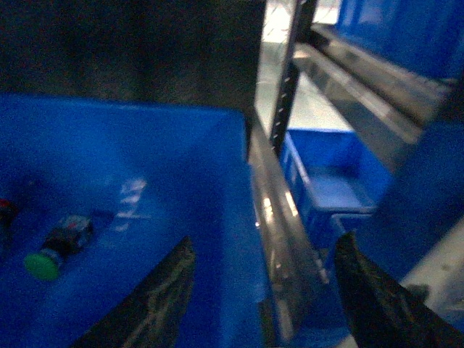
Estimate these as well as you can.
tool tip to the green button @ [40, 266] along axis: 13.6 centimeters
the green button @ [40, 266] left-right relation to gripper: left
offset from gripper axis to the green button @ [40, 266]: left by 21.8 centimeters, then down by 16.1 centimeters
